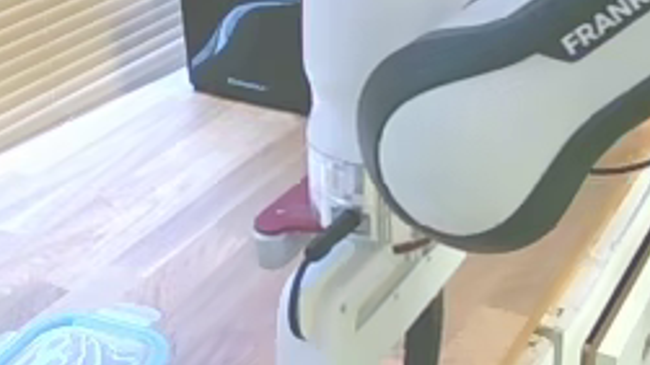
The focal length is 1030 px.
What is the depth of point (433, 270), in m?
0.635
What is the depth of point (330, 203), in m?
0.562
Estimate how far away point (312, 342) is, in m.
0.531
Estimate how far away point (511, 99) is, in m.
0.400
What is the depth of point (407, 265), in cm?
60.4
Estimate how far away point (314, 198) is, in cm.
57.8
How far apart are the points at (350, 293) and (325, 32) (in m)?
0.137
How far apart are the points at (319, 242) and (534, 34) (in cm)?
18.8
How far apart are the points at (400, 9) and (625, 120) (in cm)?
14.9
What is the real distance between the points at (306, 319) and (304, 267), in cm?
2.9
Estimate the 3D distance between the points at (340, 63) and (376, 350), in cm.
17.1
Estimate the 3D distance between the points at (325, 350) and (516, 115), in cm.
19.1
